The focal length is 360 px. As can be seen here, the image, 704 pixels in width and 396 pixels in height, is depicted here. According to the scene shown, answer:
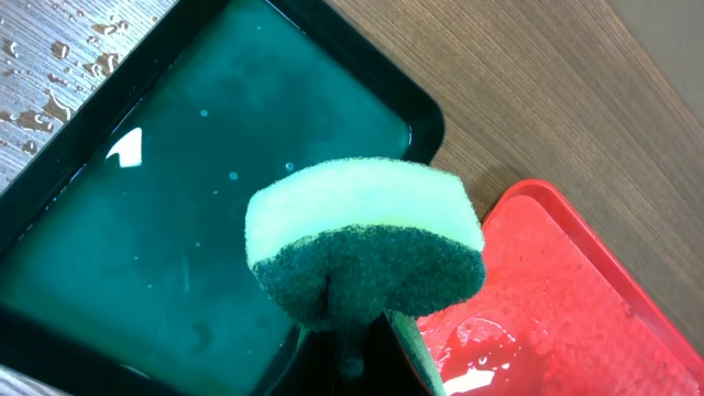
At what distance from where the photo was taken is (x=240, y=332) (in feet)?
0.815

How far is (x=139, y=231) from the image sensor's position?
0.750ft

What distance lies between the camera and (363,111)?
0.282m

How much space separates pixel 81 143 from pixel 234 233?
0.103 metres

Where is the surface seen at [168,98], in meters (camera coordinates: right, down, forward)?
(-0.122, -0.067, 0.236)

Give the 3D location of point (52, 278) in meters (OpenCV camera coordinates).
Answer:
(-0.180, 0.048, 0.212)

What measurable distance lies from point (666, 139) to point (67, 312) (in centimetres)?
59.6

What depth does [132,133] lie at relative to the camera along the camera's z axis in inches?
8.97

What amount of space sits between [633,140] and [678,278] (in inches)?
6.93

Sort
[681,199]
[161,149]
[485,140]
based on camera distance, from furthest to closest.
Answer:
1. [681,199]
2. [485,140]
3. [161,149]

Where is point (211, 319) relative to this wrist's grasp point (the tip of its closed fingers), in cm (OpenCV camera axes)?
(-9.5, 4.9, 14.7)

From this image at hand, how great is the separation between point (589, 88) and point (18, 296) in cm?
50.8

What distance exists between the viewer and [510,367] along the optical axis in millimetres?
327

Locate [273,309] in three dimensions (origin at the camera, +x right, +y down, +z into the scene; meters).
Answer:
(-0.057, 0.080, 0.256)

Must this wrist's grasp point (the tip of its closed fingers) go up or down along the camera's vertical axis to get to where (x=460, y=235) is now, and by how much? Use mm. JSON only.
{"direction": "up", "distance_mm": 26}

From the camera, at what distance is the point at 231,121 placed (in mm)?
250

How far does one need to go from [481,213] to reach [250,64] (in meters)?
0.230

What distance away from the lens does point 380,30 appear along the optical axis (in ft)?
0.967

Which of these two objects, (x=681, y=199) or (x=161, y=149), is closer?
(x=161, y=149)

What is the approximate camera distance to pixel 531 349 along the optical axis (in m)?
0.335

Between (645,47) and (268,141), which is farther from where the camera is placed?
(645,47)

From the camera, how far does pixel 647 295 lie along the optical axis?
1.225 ft

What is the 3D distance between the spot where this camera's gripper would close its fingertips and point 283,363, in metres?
0.186

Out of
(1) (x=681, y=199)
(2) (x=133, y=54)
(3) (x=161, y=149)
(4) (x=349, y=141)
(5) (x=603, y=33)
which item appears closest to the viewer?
(2) (x=133, y=54)

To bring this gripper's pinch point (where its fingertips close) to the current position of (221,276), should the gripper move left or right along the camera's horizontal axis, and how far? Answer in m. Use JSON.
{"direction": "left", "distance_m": 0.089}

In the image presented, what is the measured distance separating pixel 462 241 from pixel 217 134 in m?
0.217

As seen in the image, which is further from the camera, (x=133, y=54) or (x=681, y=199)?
(x=681, y=199)
